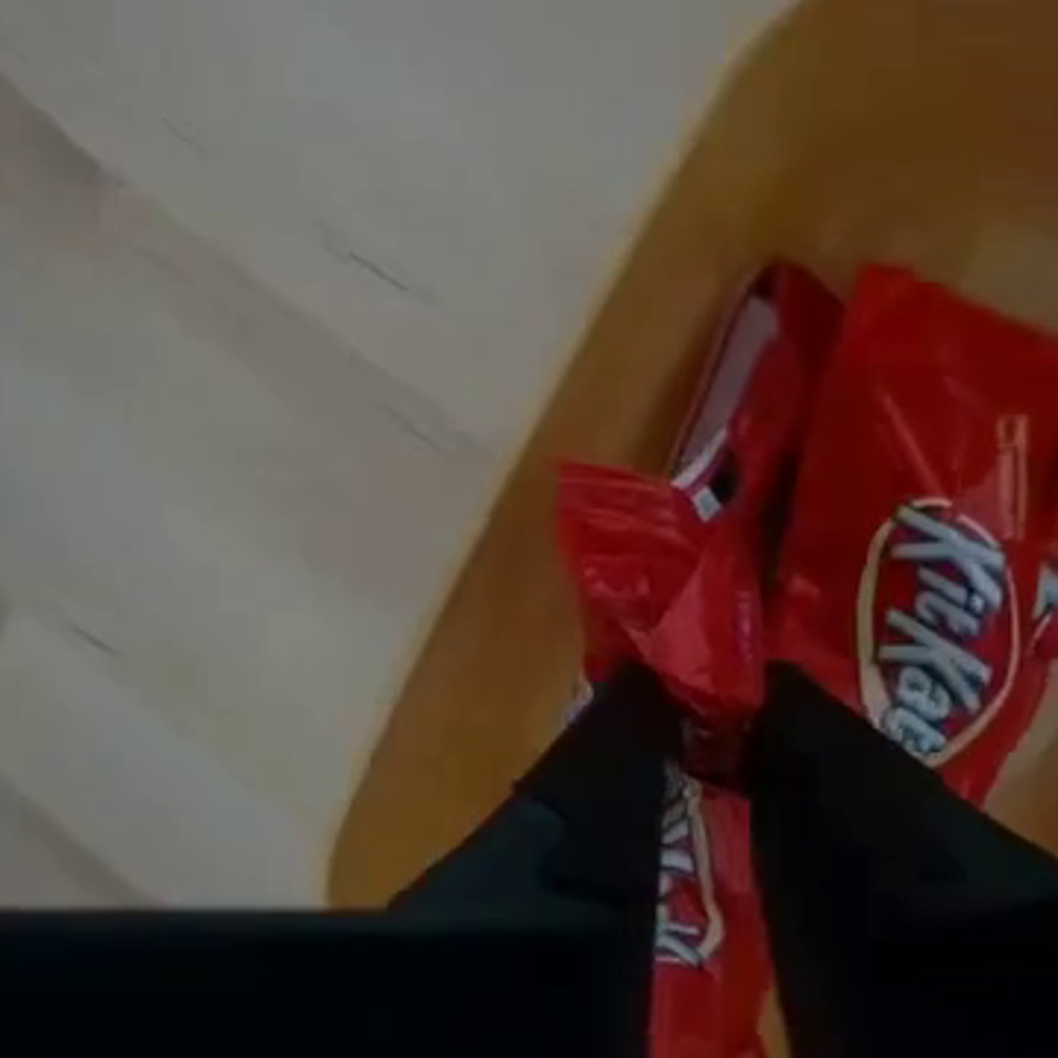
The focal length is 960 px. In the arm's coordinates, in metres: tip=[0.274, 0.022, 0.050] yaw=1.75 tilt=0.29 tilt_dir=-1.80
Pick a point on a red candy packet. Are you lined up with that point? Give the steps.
Red candy packet: at (656, 568)
Spot straight below the gripper: (747, 572)
Gap right in the image: about -0.003 m
Gap up in the image: about 0.015 m
Image right, in the arm's axes = (cos(yaw), sin(yaw)) = (cos(1.75), sin(1.75)) = (-0.178, 0.984)
Image up, in the arm's axes = (-sin(yaw), cos(yaw)) = (-0.984, -0.178)
Move = gap right * image right + gap up * image up = -0.003 * (-0.178, 0.984) + 0.015 * (-0.984, -0.178) = (-0.014, -0.006) m
Target = tip + move = (0.274, 0.022) + (-0.014, -0.006) = (0.260, 0.016) m
Length of the move = sqrt((-0.014)^2 + (-0.006)^2) = 0.015 m
Lined up (within 0.02 m)? 0.015 < 0.02, so yes
